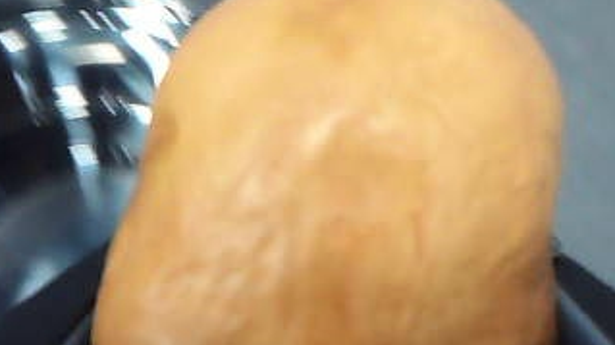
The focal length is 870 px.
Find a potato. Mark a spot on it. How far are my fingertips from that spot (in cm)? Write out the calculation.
Where the fingertips would meet: pixel (328, 247), depth ~ 13.4 cm
Potato: pixel (332, 255), depth ~ 8.2 cm
Forward = object depth - fingertip depth = 8.2 - 13.4 = -5.2 cm
Right of the fingertips ~ 0.0 cm
Down from the fingertips ~ -0.9 cm
Distance = sqrt(forward**2 + right**2 + down**2) = sqrt((-5.2)**2 + 0.0**2 + (-0.9)**2) = 5.3 cm
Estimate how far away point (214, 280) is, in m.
0.083
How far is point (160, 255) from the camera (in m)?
0.087
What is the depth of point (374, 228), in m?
0.083
